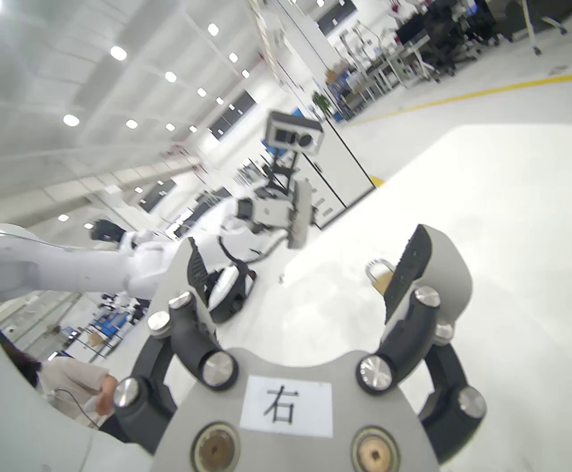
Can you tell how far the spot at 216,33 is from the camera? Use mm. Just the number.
4188

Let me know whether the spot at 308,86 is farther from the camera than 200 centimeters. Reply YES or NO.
YES

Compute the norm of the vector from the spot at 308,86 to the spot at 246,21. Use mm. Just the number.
2249

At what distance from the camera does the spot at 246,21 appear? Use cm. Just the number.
449.1

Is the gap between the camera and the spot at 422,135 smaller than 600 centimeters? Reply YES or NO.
YES

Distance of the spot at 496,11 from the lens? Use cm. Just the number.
226.3

